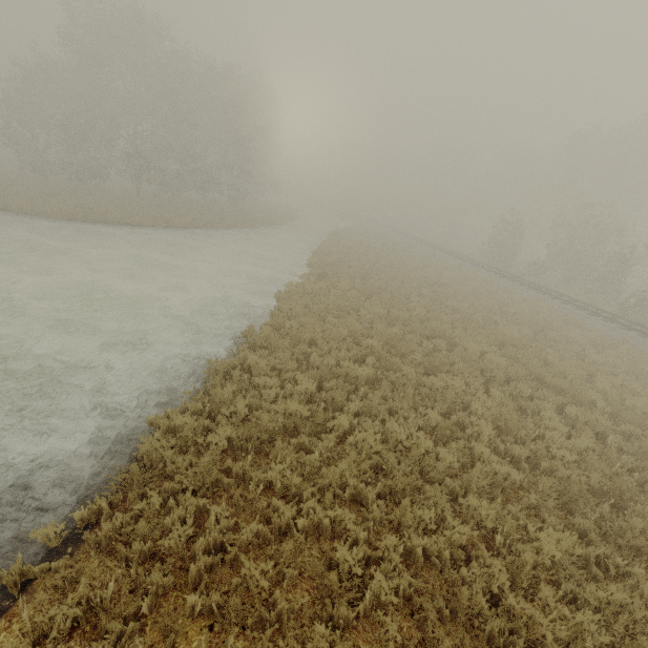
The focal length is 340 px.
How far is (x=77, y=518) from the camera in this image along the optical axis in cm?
456

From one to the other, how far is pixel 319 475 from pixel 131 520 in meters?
2.90

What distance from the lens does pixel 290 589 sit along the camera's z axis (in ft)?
14.5

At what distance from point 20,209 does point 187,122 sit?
55.9ft

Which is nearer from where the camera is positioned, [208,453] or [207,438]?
[208,453]

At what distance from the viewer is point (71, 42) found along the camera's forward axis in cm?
2748

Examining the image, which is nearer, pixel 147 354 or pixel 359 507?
pixel 359 507

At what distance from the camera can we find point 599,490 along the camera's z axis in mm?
6943

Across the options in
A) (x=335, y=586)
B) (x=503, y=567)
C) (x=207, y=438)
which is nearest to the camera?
(x=335, y=586)

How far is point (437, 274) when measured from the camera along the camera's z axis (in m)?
25.1

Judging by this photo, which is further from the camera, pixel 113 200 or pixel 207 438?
pixel 113 200

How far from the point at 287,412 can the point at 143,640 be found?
404cm

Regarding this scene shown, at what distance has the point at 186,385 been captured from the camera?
8099mm

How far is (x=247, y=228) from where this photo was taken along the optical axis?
106 ft

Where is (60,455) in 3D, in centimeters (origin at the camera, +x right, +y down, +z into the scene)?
(-455, 226, 581)

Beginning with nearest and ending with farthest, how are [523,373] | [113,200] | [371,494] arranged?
[371,494] → [523,373] → [113,200]

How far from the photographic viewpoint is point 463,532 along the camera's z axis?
5.50 m
